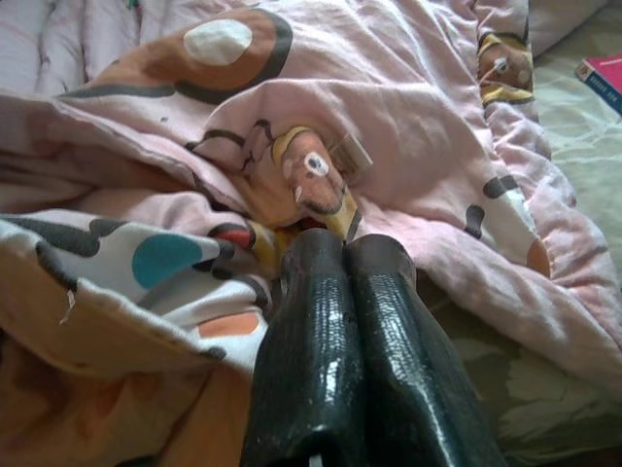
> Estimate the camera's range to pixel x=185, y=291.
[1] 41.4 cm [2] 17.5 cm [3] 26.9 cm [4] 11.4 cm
2
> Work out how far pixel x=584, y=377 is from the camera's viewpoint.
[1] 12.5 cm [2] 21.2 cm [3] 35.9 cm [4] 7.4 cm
2
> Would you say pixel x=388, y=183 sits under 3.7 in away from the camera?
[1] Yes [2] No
2
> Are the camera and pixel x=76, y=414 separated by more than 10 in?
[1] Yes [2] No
2
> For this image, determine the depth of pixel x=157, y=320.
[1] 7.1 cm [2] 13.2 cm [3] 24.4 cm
2
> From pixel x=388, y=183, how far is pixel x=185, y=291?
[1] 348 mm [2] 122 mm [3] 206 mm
2
